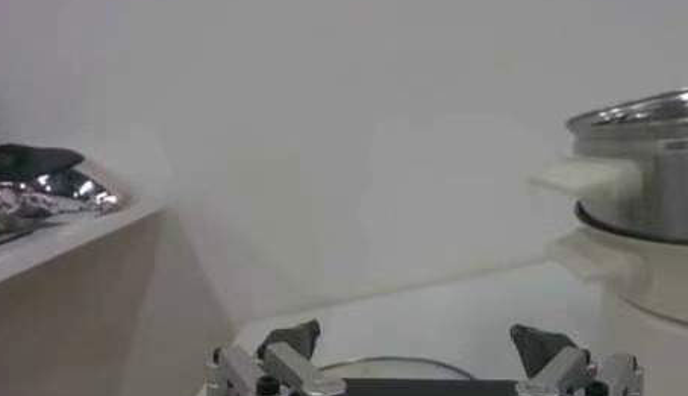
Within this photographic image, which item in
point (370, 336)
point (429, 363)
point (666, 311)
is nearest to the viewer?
point (666, 311)

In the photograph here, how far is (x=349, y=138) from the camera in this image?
707mm

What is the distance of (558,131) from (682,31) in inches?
8.18

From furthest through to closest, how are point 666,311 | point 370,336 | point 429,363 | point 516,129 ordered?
point 516,129 > point 370,336 > point 429,363 > point 666,311

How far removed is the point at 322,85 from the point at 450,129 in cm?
18.8

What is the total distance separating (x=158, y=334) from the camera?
2.625ft

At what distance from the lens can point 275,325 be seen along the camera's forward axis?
2.382 feet

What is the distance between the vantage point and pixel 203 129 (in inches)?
28.69

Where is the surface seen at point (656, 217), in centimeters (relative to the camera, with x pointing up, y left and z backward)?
(-1.2, -18.9, -28.1)

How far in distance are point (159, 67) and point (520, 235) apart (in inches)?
22.00

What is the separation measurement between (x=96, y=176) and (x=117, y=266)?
0.484ft

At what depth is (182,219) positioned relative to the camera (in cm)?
75.7

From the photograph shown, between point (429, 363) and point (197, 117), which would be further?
point (197, 117)

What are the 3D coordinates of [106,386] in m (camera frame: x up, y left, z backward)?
(-0.299, 0.374, -0.828)

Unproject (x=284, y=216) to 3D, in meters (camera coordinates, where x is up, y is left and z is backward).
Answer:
(-0.027, 0.084, -0.738)

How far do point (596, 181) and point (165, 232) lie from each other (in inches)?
24.83

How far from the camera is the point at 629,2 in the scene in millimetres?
627

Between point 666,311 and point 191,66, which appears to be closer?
point 666,311

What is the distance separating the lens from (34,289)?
31.53 inches

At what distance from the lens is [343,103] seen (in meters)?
0.699

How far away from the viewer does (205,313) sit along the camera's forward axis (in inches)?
30.84

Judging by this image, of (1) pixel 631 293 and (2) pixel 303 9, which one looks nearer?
(1) pixel 631 293

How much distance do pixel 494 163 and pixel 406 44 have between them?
203mm
